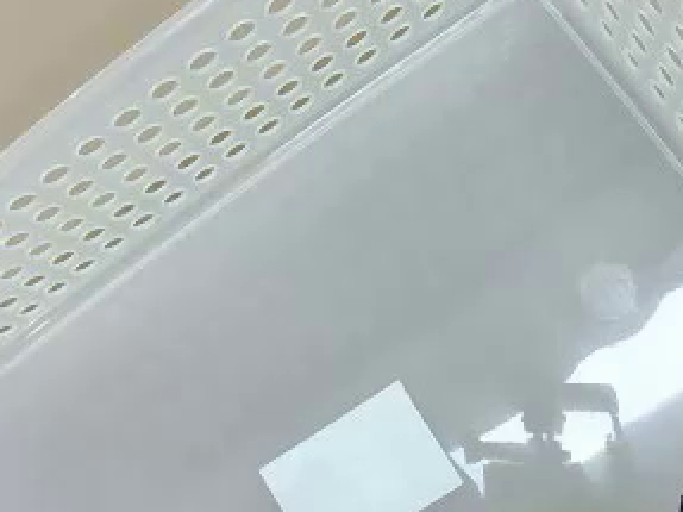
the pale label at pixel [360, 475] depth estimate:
24.1cm
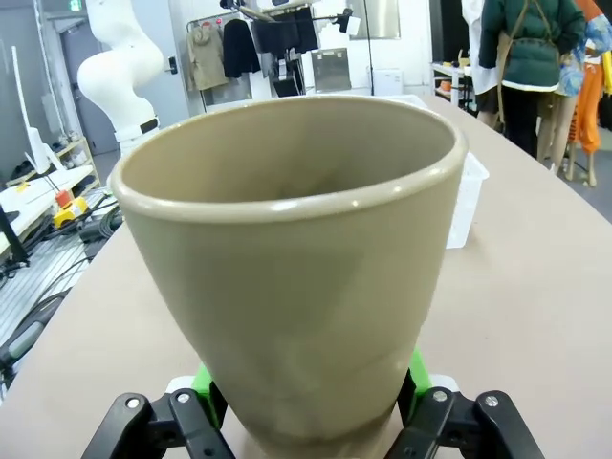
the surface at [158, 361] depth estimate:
22.3cm
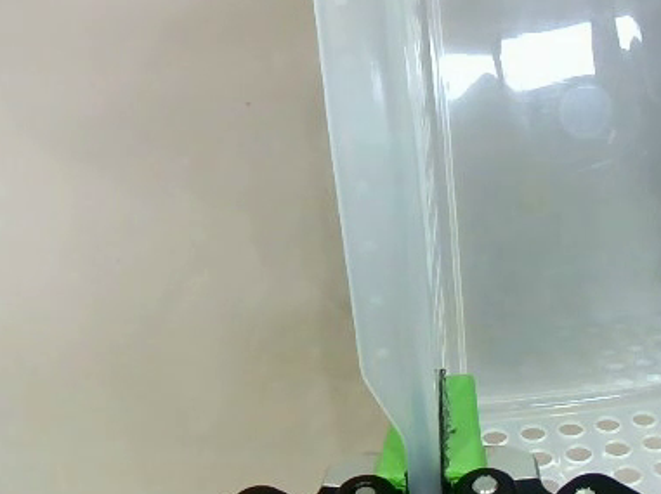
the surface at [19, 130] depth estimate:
19.4cm
